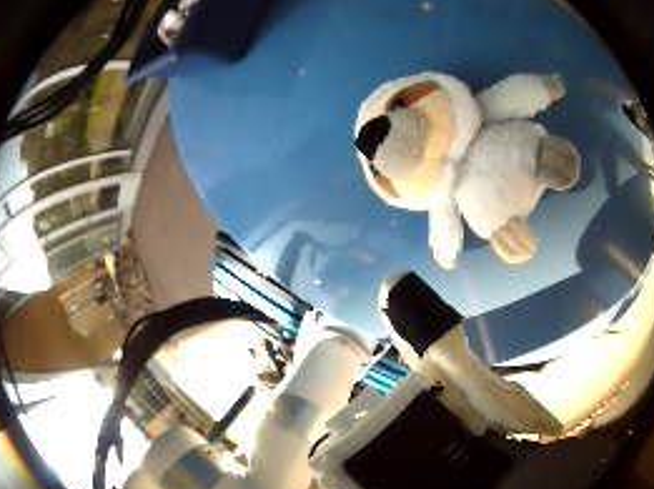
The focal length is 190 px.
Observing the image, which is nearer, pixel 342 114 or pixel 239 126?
pixel 342 114

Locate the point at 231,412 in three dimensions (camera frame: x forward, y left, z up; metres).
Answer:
(0.471, 0.337, -0.585)

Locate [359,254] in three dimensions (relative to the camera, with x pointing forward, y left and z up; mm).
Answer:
(188, -33, -10)

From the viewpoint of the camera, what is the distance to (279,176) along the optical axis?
19.6 cm

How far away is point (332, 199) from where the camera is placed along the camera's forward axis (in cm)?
18.2

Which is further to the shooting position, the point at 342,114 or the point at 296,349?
the point at 296,349

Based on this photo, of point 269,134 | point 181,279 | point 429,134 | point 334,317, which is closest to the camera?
point 429,134

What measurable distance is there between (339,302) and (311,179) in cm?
14.0

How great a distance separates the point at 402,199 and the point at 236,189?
0.201 meters

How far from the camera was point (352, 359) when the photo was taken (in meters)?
0.259

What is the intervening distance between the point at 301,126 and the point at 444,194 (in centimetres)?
14.6

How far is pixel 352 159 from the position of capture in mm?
162

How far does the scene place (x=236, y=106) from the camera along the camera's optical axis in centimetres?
18.7

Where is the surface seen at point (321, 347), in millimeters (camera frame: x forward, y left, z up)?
(266, 8, -156)

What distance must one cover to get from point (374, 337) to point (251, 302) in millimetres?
255

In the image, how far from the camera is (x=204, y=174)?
24.2 cm

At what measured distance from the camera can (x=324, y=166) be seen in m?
0.174

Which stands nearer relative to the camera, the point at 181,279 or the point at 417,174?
the point at 417,174

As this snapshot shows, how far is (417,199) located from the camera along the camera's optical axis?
0.348 feet

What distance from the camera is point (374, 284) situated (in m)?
0.192

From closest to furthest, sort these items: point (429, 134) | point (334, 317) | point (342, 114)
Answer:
1. point (429, 134)
2. point (342, 114)
3. point (334, 317)

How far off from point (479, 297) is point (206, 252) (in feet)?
6.051

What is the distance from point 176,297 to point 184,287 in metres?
0.508
